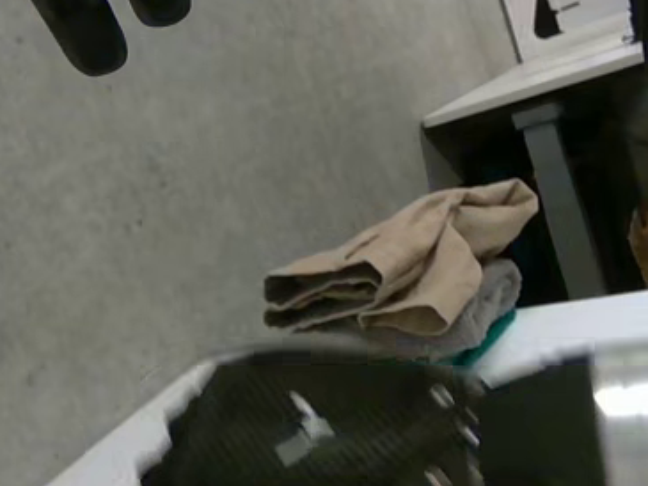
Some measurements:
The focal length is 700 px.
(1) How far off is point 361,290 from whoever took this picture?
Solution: The camera is 24 in from point 361,290.
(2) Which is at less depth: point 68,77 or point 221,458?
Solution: Point 221,458, by the look of it.
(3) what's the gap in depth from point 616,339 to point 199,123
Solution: The gap is 19 in.
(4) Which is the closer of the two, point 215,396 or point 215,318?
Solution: Closer: point 215,396
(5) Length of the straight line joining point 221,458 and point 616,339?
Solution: I get 19 in.
